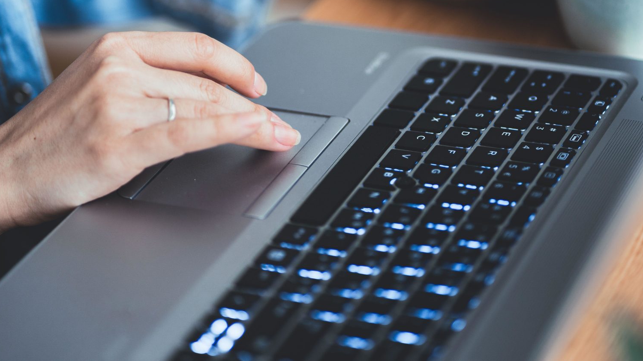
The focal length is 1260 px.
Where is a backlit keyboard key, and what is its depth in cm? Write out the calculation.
Position in the image: (467, 80)
Opposite edges: (442, 93), (489, 65)
Size in pixels = √((489 - 442)² + (93 - 65)²) = 55 px
Physical size ≈ 2.5 cm
Distance from the camera = focal length · physical size / size in pixels = 1260 · 2.5 / 55 = 57.3 cm
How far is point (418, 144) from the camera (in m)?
0.523
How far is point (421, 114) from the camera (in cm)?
54.3
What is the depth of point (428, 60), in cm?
58.1
